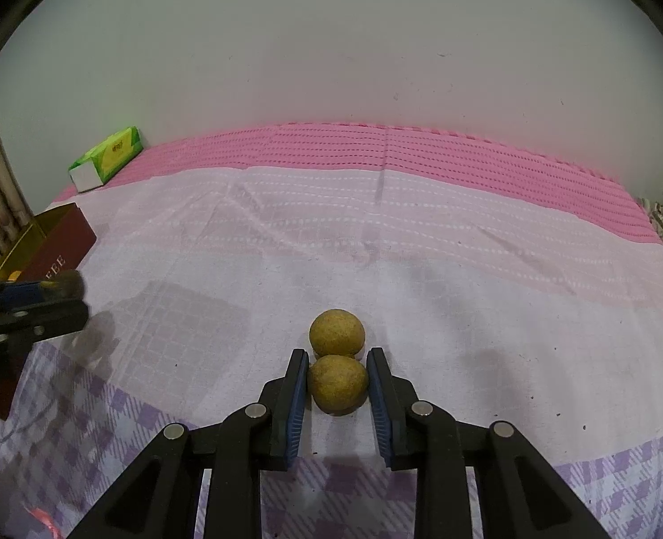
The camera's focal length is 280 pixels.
Work out how much farther the pink-and-lilac cloth-covered counter at 471,262 lies from the camera than the round tan fruit at 338,383 does.

66 millimeters

What is the true 3D distance from the cloth-covered tabletop at 427,262 to the pink-and-lilac cloth-covered counter at 471,262?

32 millimeters

Does the cloth-covered tabletop at 427,262 sit beyond the 280 millimeters mark from the camera?

No

At what distance from the camera does point 271,495 appear?

82 millimeters

